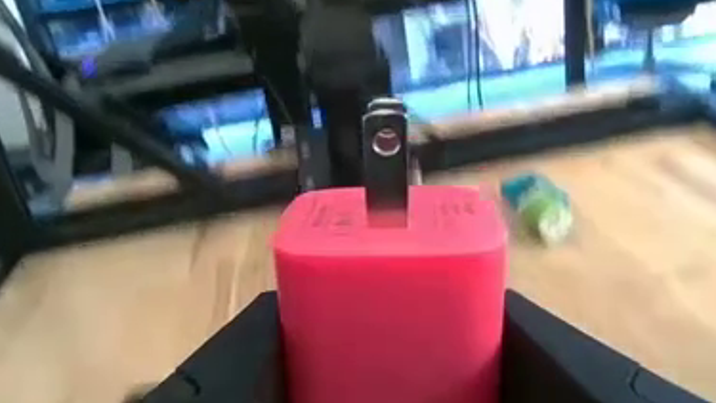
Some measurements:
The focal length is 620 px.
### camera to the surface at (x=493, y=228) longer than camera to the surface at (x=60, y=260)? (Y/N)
N

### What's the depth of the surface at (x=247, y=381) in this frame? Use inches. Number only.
2.8

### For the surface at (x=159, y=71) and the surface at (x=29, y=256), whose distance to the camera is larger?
surface at (x=159, y=71)

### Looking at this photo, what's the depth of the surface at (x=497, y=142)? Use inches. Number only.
25.8

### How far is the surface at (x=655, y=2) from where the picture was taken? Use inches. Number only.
104.9

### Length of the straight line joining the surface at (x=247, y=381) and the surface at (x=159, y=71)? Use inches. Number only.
41.9

